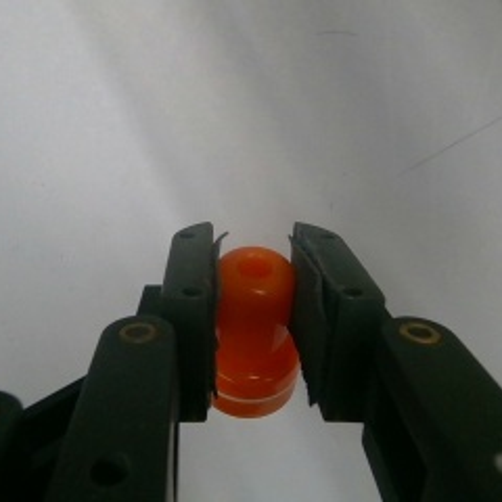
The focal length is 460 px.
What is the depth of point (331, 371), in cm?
7.8
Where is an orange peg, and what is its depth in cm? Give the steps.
Position in the image: (258, 367)
Opposite edges: (254, 417), (262, 248)
Span in pixels = √((262 − 254)² + (417 − 248)²) = 169 px
Physical span ≈ 3.9 cm
Depth = focal length × physical span ÷ span in pixels = 460 × 3.9 ÷ 169 = 10.6 cm
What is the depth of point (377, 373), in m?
0.073
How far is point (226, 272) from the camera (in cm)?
9.7
